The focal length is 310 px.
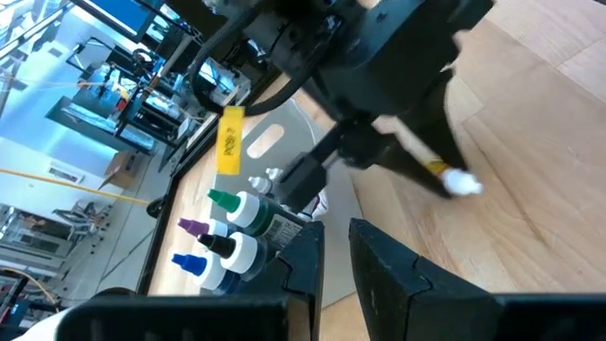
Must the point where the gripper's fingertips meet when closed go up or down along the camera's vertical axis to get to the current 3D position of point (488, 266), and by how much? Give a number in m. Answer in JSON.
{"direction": "down", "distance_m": 0.037}

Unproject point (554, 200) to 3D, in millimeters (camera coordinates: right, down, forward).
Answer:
(143, 15, 174)

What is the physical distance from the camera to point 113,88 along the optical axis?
3.87m

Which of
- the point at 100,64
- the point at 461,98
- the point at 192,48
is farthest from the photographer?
the point at 100,64

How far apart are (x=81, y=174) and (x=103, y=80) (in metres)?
1.45

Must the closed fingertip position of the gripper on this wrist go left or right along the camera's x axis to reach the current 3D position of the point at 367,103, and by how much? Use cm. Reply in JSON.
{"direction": "right", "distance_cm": 2.2}

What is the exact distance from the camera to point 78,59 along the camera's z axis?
4033 mm

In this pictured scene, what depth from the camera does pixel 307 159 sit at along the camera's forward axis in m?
0.19

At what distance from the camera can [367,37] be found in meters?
0.14

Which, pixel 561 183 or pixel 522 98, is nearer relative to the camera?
pixel 561 183

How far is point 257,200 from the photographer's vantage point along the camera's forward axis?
0.25m

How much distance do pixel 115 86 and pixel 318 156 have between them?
4550 millimetres

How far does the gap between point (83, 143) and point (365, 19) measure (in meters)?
5.23

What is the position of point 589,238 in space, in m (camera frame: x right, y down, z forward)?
(0.145, 0.033, 0.155)

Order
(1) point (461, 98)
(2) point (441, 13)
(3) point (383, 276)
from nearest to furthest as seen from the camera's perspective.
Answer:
(3) point (383, 276) < (2) point (441, 13) < (1) point (461, 98)

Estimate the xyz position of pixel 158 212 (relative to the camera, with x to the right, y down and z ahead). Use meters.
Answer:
(-0.355, 0.094, 0.739)

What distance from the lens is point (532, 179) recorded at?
187 mm

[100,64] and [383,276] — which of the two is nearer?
[383,276]

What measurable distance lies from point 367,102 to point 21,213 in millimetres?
5623

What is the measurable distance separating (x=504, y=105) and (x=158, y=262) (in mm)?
641

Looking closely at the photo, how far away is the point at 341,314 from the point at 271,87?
18.55 inches

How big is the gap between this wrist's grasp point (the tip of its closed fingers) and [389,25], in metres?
0.09

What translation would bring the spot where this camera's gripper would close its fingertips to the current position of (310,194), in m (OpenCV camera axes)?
(-0.007, -0.007, 0.073)

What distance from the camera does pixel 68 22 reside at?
12.752 ft

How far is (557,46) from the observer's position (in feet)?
0.70

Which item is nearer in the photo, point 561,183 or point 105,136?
point 561,183

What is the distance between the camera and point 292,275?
0.213 ft
